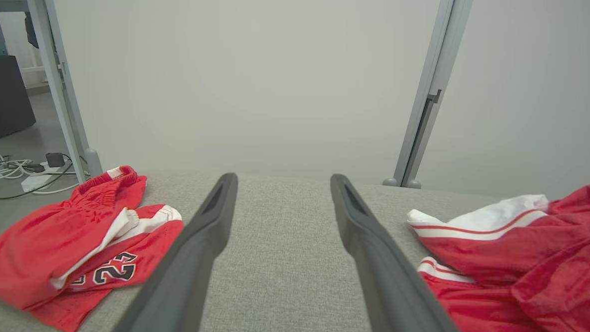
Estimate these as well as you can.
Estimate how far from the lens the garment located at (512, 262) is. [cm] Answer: 22 cm
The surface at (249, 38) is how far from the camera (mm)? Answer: 598 mm
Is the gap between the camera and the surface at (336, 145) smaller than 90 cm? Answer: yep
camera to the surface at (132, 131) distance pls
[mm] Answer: 732 mm
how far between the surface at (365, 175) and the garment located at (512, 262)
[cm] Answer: 52 cm
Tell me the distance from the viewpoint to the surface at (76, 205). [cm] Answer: 30 cm
